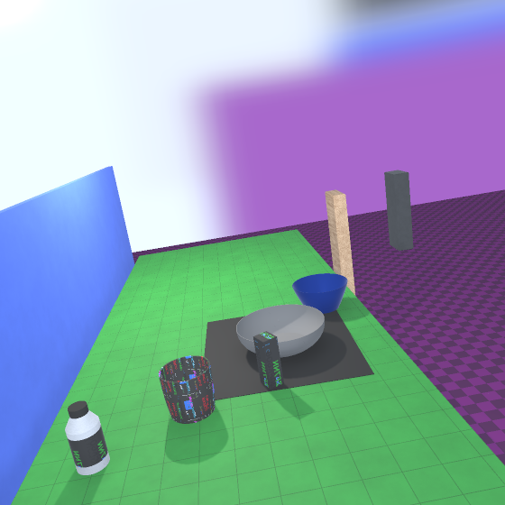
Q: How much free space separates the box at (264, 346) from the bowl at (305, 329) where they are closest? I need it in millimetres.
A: around 34 mm
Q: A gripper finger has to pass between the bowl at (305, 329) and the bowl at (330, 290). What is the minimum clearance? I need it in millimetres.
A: around 51 mm
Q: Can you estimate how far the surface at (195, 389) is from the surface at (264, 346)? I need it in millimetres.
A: around 152 mm
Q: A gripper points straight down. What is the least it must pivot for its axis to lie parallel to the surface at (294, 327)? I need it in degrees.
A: around 56 degrees
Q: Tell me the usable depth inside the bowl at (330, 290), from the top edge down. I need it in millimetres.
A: around 67 mm
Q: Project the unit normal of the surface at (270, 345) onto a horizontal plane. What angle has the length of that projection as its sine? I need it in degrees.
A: around 90 degrees
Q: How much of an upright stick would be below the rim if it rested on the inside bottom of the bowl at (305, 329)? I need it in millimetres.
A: around 56 mm
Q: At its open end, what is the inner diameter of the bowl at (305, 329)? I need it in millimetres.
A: around 198 mm
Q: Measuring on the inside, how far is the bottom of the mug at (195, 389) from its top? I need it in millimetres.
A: around 85 mm
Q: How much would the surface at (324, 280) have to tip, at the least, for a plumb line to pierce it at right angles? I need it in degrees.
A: around 69 degrees
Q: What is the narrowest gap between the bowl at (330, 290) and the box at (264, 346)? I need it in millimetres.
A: around 279 mm
